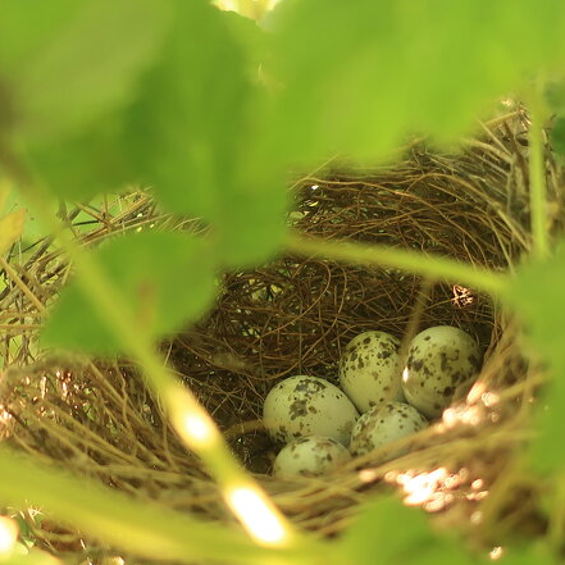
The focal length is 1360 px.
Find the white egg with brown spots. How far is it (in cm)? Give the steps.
Pixel: (440, 368)
Edges: (418, 408), (460, 329)
Size in pixels = √((460 - 418)² + (408 - 329)²) = 89 px
Real size ≈ 1.7 cm
Depth = focal length × real size / size in pixels = 1360 × 1.7 / 89 = 26.0 cm
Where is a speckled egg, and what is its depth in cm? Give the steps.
Pixel: (308, 410)
Edges: (263, 405), (356, 414)
Size in pixels = √((356 - 263)² + (414 - 405)²) = 93 px
Real size ≈ 1.9 cm
Depth = focal length × real size / size in pixels = 1360 × 1.9 / 93 = 27.8 cm
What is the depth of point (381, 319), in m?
0.304
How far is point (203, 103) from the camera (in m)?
0.127
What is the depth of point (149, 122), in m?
0.128
